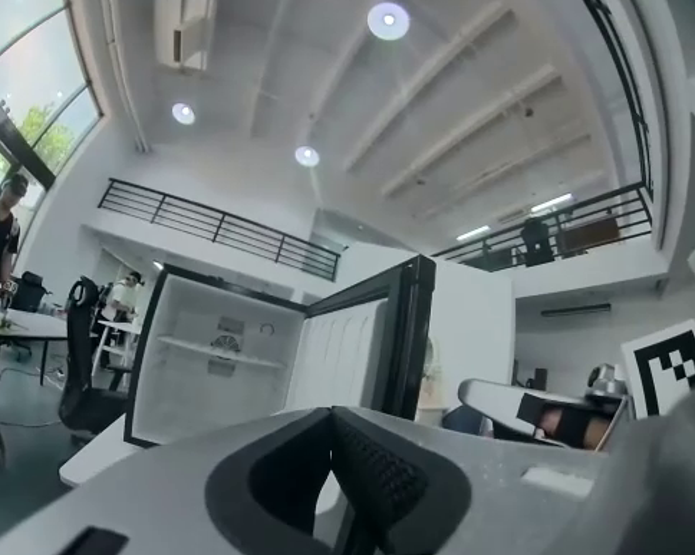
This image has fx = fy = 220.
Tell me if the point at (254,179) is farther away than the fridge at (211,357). yes
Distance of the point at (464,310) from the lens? approximately 2.23 m
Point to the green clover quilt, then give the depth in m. not found
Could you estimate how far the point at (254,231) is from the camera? approximately 4.95 m
